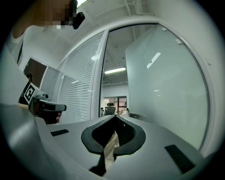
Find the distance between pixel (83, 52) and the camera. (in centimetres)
61.2
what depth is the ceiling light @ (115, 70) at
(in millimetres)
2708
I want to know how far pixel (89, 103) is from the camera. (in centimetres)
32.9
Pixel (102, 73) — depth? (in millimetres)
392
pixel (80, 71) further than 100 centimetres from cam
no
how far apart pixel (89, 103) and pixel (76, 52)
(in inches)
42.1
